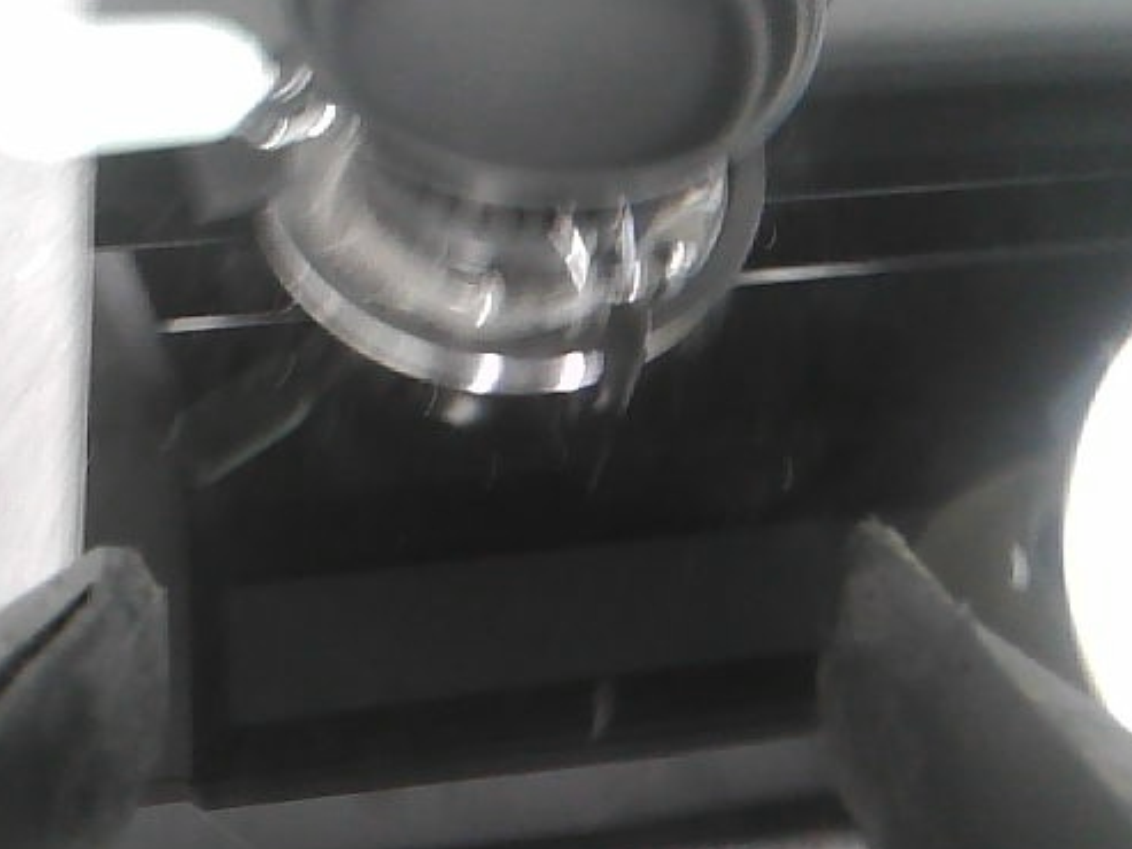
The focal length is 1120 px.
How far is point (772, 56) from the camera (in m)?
0.345
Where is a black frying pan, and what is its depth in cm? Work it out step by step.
Location: (536, 47)
Endpoints: (297, 47), (818, 47)
Size in pixels = 818 - 297 = 521 px
Actual size ~ 15.3 cm
Depth = focal length * actual size / size in pixels = 1120 * 15.3 / 521 = 32.9 cm
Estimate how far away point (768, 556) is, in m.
0.348
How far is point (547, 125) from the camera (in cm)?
33.5
